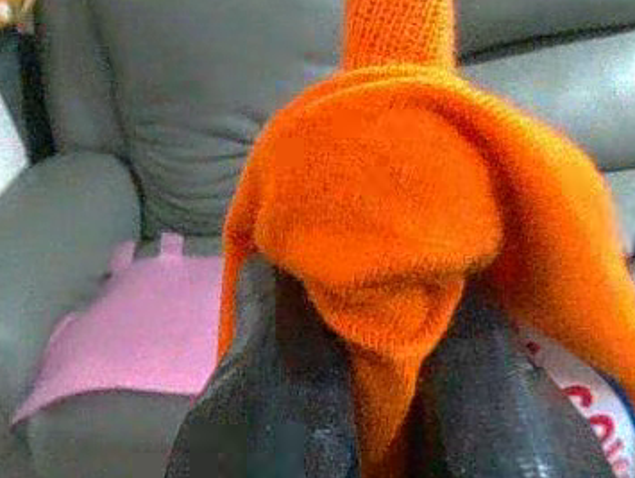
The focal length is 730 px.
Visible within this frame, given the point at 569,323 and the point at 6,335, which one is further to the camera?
the point at 6,335

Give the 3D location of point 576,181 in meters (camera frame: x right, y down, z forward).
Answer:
(0.026, -0.006, 0.073)

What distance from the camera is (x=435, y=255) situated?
6.5cm

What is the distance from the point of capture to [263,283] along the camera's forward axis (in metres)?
0.071

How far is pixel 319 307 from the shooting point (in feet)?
0.222

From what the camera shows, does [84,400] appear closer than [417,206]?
No

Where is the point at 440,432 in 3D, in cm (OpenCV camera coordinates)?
(1.0, 1.6, 6.2)

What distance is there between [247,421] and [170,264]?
3.607ft

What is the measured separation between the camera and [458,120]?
6.8cm

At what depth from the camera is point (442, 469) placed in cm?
6.1

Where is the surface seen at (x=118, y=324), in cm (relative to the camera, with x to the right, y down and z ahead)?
(-26.6, 11.4, 97.6)

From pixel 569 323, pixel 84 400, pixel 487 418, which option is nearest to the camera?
pixel 487 418

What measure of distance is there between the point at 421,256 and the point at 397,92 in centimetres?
1.5

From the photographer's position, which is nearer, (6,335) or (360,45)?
(360,45)

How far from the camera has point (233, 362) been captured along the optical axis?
65 mm

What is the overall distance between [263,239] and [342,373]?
1.7 centimetres

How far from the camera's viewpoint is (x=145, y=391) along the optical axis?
2.839 ft

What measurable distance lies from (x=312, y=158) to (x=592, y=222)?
3.0cm

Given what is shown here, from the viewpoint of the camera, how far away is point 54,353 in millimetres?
934

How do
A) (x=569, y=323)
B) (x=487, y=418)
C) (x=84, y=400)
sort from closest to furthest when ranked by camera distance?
1. (x=487, y=418)
2. (x=569, y=323)
3. (x=84, y=400)

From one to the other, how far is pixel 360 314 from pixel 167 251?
112.1 cm

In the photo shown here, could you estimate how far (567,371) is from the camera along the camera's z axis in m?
0.091

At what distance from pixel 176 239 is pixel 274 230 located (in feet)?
3.645
